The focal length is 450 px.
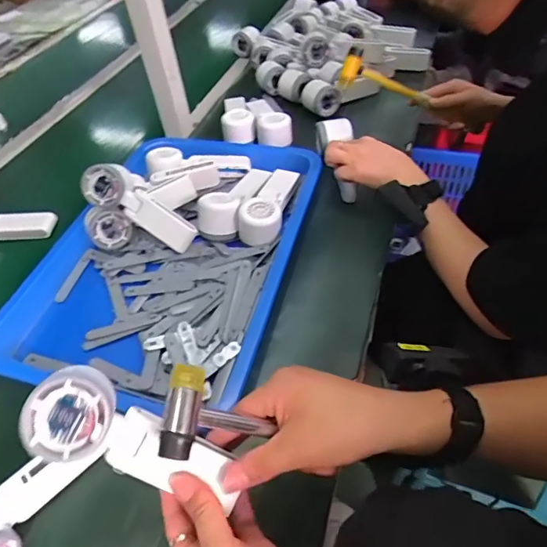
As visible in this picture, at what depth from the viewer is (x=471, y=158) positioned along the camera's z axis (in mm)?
1297

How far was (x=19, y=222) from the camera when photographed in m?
0.691

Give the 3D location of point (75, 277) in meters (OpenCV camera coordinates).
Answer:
(-0.280, 0.006, 0.614)

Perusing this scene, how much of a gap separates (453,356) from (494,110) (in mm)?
496

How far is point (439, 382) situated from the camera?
14.33 inches

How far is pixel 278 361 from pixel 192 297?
0.449 feet

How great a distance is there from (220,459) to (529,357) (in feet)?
1.520

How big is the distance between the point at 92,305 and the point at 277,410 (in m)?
0.352

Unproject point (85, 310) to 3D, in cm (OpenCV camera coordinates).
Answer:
(-25.1, 4.9, 58.1)

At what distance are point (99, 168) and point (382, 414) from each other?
469 millimetres

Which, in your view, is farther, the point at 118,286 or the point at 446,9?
the point at 446,9

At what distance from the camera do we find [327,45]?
0.884 m

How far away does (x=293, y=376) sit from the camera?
1.133 ft

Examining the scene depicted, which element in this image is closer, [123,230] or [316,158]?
[123,230]

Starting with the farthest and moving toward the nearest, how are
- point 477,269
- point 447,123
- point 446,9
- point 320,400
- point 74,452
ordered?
point 446,9
point 447,123
point 477,269
point 320,400
point 74,452

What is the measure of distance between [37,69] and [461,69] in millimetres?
1266

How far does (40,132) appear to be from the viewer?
0.970m

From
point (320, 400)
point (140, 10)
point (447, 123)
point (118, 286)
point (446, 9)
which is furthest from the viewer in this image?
point (446, 9)

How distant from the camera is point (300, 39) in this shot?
1.009m

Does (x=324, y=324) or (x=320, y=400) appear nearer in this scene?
(x=320, y=400)

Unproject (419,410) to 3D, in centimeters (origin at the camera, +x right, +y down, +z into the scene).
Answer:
(10.5, 9.8, 33.5)

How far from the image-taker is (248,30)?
1.085 meters

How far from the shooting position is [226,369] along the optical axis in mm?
497
